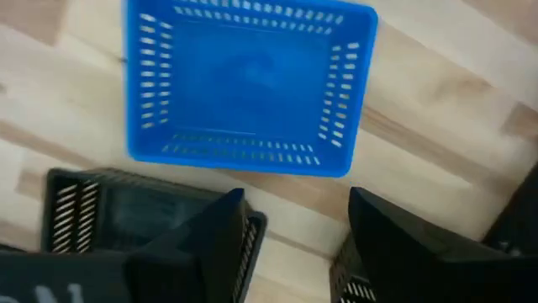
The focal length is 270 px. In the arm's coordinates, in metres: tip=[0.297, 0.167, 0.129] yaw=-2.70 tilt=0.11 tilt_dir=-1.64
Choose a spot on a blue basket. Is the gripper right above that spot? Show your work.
Blue basket: at (247, 68)
Where the gripper would land: (275, 134)
Error right in the picture: about -0.024 m
Error up in the picture: about 0.055 m
Picture right, in the arm's axes = (cos(yaw), sin(yaw)) = (cos(-2.70), sin(-2.70)) = (-0.904, -0.427)
Picture up, in the arm's axes = (-sin(yaw), cos(yaw)) = (0.427, -0.904)
Move = error right * picture right + error up * picture up = -0.024 * (-0.904, -0.427) + 0.055 * (0.427, -0.904) = (0.045, -0.039) m
Goal = tip + move = (0.297, 0.167) + (0.045, -0.039) = (0.342, 0.128) m
Length of the move = sqrt(0.045^2 + (-0.039)^2) = 0.060 m
Lined up (within 0.02 m)? 0.060 >= 0.02, so no
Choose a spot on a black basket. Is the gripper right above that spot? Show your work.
Black basket: at (113, 207)
Where the gripper would land: (275, 134)
Error right in the picture: about -0.149 m
Error up in the picture: about -0.065 m
Picture right, in the arm's axes = (cos(yaw), sin(yaw)) = (cos(-2.70), sin(-2.70)) = (-0.904, -0.427)
Picture up, in the arm's axes = (-sin(yaw), cos(yaw)) = (0.427, -0.904)
Move = error right * picture right + error up * picture up = -0.149 * (-0.904, -0.427) + (-0.065) * (0.427, -0.904) = (0.107, 0.122) m
Goal = tip + move = (0.297, 0.167) + (0.107, 0.122) = (0.404, 0.289) m
Length of the move = sqrt(0.107^2 + 0.122^2) = 0.162 m
Lined up (within 0.02 m)? 0.162 >= 0.02, so no
